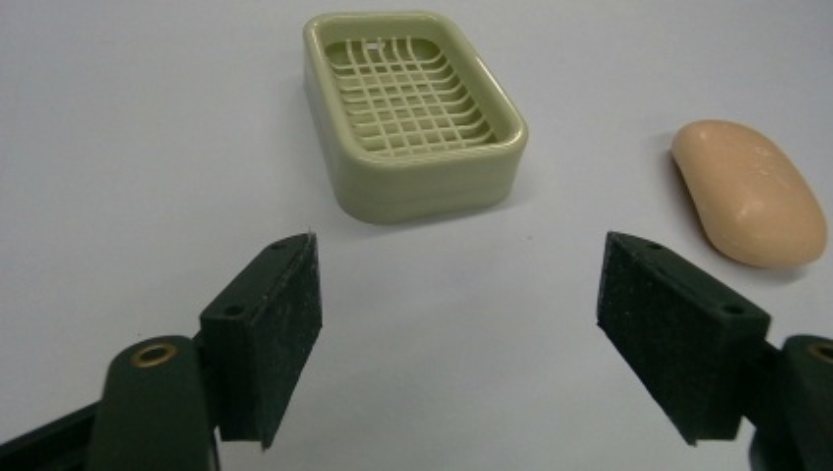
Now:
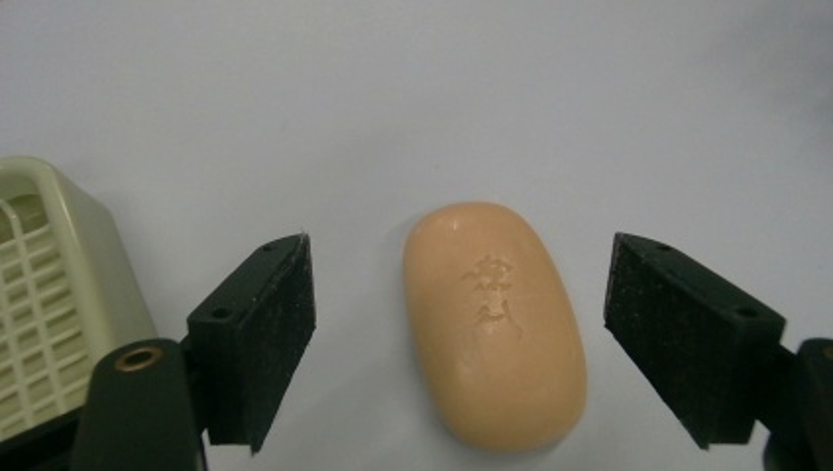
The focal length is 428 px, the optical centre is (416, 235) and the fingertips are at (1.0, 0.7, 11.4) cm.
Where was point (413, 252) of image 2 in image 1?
[682, 146]
